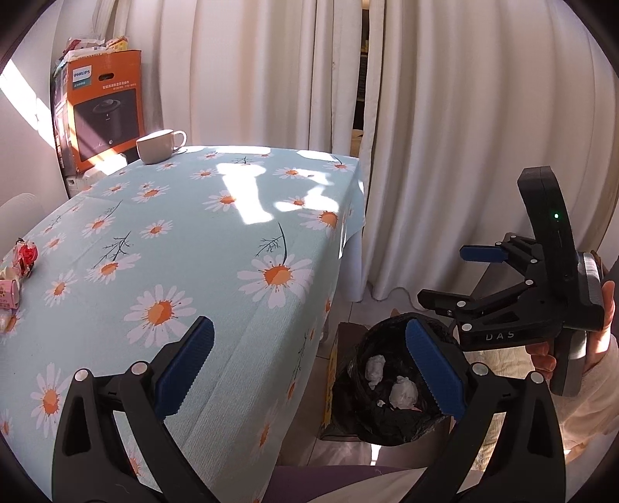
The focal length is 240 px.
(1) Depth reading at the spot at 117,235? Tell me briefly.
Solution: Approximately 0.22 m.
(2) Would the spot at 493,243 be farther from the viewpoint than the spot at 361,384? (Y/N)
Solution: Y
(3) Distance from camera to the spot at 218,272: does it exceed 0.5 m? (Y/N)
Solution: N
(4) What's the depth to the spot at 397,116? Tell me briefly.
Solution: About 0.64 m.
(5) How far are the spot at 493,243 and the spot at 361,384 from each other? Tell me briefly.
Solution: They're about 0.82 m apart.
